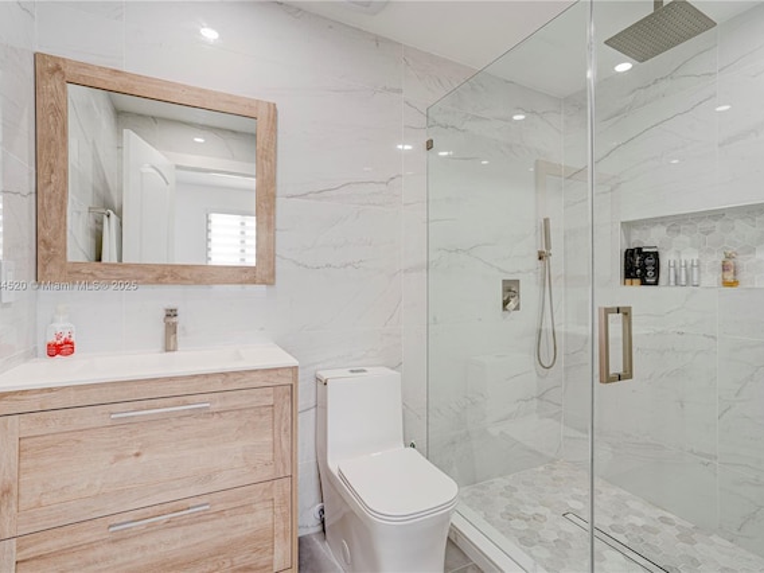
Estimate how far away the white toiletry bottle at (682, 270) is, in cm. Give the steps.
Edge pixels: (681, 258), (682, 286)
Real span ≈ 9.7 cm
Span in pixels = sqrt((682 - 681)^2 + (286 - 258)^2) = 28 px
Focal length ≈ 410 px
Depth = focal length * real span / span in pixels = 410 * 9.7 / 28 = 142.0 cm
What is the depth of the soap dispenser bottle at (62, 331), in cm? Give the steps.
Edge pixels: (60, 305), (60, 356)
Real span ≈ 18.2 cm
Span in pixels = 356 - 305 = 51 px
Depth = focal length * real span / span in pixels = 410 * 18.2 / 51 = 146.3 cm
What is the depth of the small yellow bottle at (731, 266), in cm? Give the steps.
Edge pixels: (728, 250), (730, 287)
Real span ≈ 11.7 cm
Span in pixels = sqrt((730 - 728)^2 + (287 - 250)^2) = 37 px
Depth = focal length * real span / span in pixels = 410 * 11.7 / 37 = 129.6 cm
